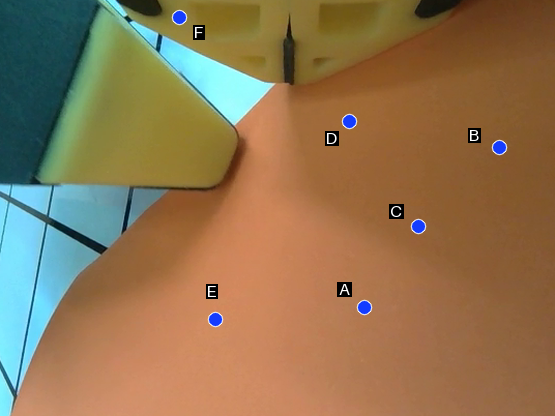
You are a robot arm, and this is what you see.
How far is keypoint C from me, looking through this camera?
6.7 cm
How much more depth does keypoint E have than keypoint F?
3.6 cm
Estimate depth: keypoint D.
8.0 cm
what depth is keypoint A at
7.3 cm
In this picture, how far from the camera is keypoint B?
5.9 cm
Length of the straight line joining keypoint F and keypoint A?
5.8 cm
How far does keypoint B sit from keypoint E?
7.4 cm
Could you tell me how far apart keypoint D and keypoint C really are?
2.6 cm
